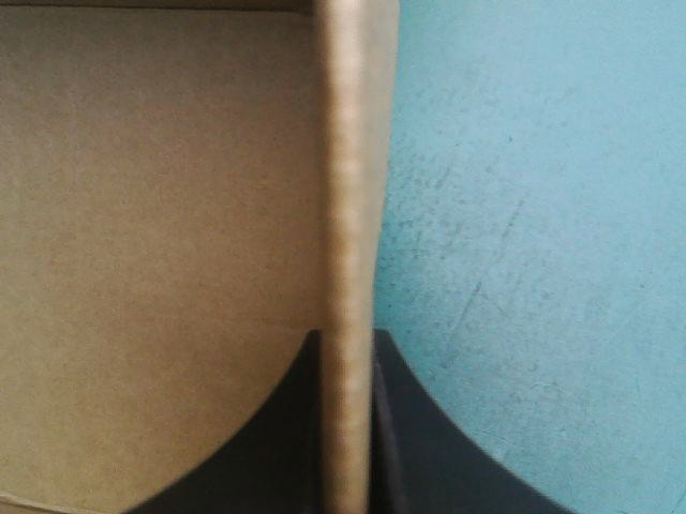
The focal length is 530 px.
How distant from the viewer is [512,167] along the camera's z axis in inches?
12.15

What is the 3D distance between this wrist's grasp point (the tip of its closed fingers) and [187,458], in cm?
8.4

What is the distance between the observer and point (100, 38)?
0.158 metres

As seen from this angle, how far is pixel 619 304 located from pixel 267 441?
269mm

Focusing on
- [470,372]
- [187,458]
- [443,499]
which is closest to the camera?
[443,499]

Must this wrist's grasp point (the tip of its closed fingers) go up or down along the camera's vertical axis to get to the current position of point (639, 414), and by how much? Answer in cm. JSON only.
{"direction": "down", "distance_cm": 6.4}

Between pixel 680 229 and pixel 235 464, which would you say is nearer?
pixel 235 464

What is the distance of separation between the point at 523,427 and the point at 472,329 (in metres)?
0.057

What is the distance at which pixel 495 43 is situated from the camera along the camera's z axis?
0.322 metres

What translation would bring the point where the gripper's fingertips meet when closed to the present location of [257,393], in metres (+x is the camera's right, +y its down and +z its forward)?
(-0.028, 0.019, 0.047)

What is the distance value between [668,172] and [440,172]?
12.6cm

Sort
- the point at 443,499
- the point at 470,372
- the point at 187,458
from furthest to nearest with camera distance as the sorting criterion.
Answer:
the point at 470,372, the point at 187,458, the point at 443,499

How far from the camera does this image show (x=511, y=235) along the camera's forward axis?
0.302m

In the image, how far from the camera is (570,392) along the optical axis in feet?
0.933

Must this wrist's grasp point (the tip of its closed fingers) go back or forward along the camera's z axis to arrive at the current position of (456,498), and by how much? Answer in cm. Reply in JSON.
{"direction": "back", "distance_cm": 6.0}

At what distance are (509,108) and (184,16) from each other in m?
0.216

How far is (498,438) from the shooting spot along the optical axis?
0.924 feet

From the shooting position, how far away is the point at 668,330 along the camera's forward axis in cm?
28.7

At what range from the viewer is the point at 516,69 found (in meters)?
0.318

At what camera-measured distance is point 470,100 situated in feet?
1.042

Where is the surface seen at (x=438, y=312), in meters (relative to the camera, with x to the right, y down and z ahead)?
(0.054, 0.045, 0.295)

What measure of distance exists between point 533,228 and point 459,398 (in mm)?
104

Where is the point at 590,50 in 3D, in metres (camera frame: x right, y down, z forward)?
(0.146, -0.107, 0.315)

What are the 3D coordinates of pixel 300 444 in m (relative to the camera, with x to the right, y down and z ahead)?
(-0.006, 0.030, 0.075)

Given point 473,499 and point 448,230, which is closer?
point 473,499
